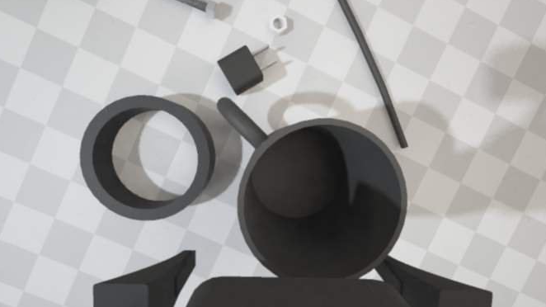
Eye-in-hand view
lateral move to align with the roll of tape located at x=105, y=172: 5 in to the left.
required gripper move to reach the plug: 1 in to the left, 5 in up, 2 in forward.
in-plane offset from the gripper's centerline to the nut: 0 in to the left, 6 in up.
